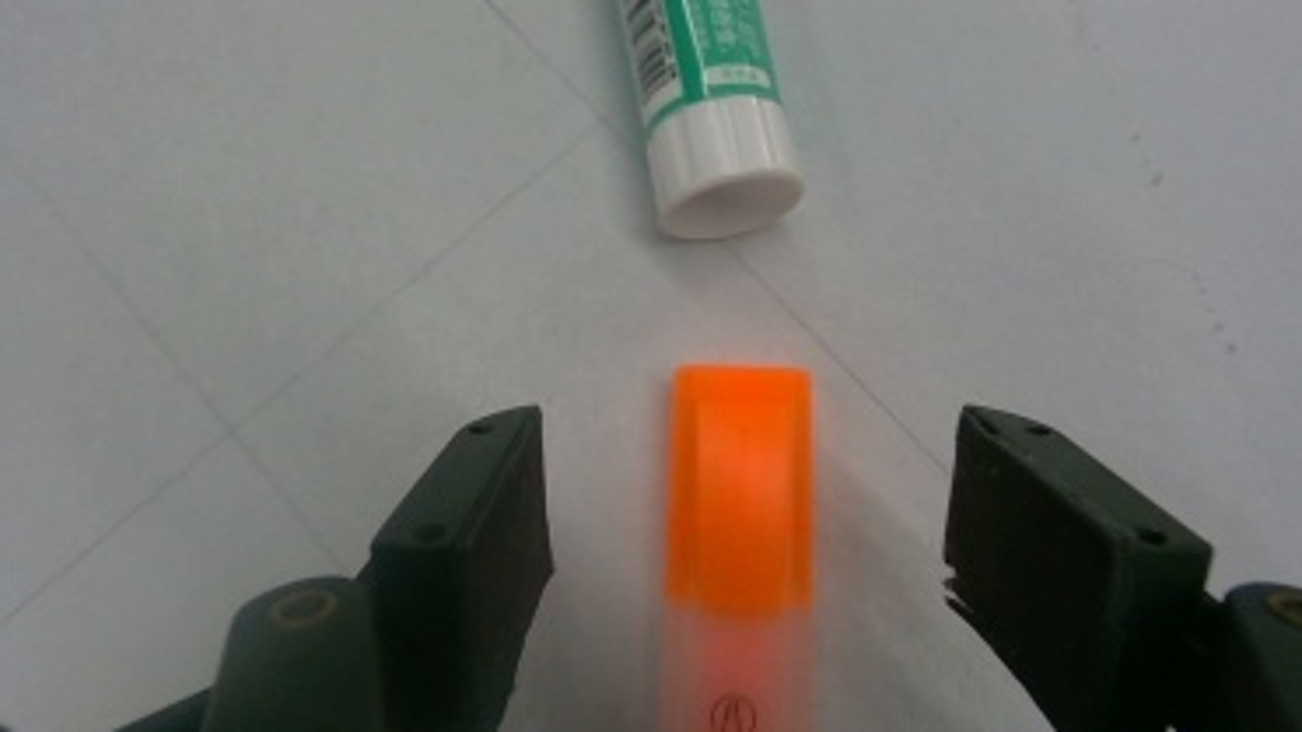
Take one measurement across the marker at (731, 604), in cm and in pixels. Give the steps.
True span ≈ 2.3 cm
Endpoints: (666, 604), (810, 604)
Span in the image = 810 - 666 = 144 px
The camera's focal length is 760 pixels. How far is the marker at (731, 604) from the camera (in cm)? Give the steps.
Depth = focal length × true span / span in the image = 760 × 2.3 / 144 = 12.1 cm
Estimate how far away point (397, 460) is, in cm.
14.2
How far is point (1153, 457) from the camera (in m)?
0.14
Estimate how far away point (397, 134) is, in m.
0.15
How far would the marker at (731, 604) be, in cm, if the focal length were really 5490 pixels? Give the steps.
Depth = focal length × true span / span in the image = 5490 × 2.3 / 144 = 87.7 cm
